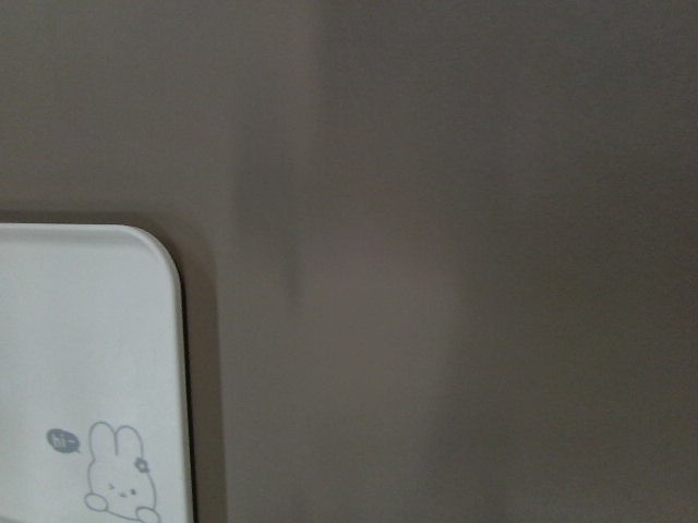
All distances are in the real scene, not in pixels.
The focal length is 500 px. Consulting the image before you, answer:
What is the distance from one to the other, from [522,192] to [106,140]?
0.220 m

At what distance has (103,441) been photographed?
0.312 metres

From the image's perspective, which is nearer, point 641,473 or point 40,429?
point 641,473

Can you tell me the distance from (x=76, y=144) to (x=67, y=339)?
11.8 centimetres

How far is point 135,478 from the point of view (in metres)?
0.307

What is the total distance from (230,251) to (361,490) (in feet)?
0.460

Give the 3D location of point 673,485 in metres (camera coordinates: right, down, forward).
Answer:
(0.133, 0.093, 0.206)

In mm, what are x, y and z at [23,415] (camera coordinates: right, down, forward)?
(-217, 103, 333)

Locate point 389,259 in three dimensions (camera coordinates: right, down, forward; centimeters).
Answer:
(1.8, 0.0, 23.3)

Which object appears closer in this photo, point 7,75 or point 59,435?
point 7,75

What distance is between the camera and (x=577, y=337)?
0.210 m

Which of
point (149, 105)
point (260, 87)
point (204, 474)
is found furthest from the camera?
point (204, 474)

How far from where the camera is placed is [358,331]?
244 mm

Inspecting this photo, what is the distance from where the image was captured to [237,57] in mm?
242

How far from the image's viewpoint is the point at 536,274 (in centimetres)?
21.2

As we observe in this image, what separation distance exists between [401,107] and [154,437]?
0.764 feet

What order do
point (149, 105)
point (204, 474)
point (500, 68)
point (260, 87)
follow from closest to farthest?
1. point (500, 68)
2. point (260, 87)
3. point (149, 105)
4. point (204, 474)

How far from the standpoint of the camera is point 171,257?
0.897 ft

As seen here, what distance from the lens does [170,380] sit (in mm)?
286

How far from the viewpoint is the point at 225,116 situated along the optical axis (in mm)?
249

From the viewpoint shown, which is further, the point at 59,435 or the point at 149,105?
the point at 59,435

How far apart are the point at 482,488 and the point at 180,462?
0.559 feet

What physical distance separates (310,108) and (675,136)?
14.9 cm
